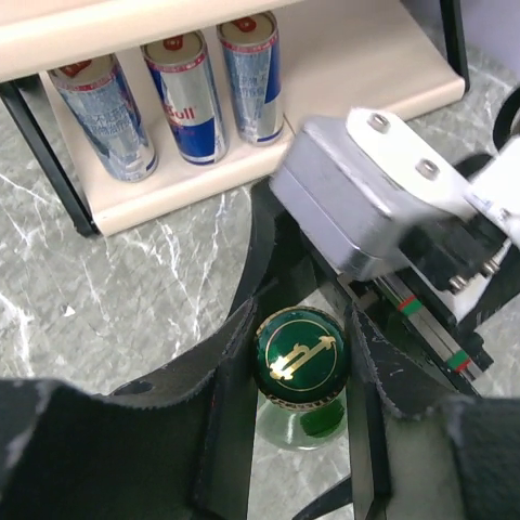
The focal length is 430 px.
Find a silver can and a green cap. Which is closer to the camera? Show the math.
Silver can: at (91, 86), depth ~ 32.1 cm
Green cap: at (312, 335), depth ~ 11.1 cm
Compare the depths: 11.1 < 32.1
Closer to the camera: green cap
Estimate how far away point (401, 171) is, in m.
0.106
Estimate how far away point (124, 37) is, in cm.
26.1
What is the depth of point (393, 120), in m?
0.119
